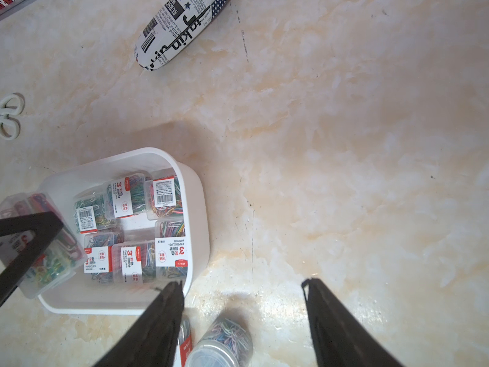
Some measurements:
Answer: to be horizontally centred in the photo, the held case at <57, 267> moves right.
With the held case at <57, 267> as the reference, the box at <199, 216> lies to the right in the picture.
